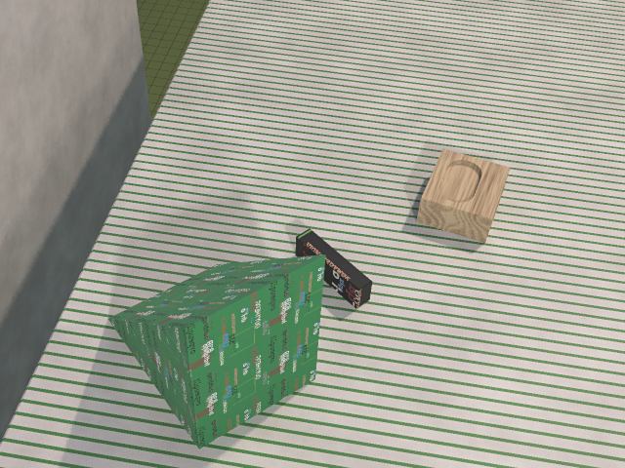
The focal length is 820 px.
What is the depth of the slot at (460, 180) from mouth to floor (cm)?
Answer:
0.4
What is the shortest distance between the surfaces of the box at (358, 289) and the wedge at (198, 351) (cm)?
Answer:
5.4
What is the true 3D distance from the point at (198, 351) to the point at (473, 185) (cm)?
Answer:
30.6
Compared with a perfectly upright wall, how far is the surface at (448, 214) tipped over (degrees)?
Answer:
0
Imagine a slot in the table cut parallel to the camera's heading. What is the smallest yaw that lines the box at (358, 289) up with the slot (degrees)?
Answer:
44
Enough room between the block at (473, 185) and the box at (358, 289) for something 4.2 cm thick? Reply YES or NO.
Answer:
YES
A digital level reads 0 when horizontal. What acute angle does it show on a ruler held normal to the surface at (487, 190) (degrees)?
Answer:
90
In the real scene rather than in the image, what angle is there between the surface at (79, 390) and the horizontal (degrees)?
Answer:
0
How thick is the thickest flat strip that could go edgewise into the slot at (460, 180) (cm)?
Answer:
2.9
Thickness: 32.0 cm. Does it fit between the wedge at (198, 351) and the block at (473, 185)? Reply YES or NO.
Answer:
NO
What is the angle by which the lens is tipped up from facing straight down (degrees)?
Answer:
43
